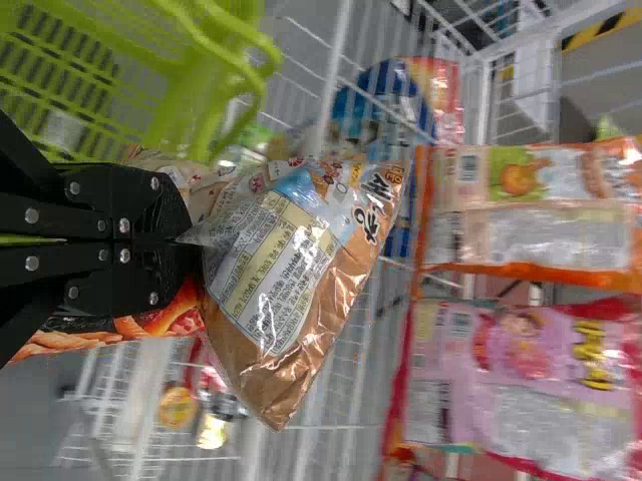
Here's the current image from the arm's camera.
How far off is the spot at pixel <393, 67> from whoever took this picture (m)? 0.51 metres
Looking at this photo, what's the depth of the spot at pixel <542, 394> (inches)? 12 inches
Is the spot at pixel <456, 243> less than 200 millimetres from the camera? nope
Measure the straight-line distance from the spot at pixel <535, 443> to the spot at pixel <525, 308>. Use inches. 5 inches
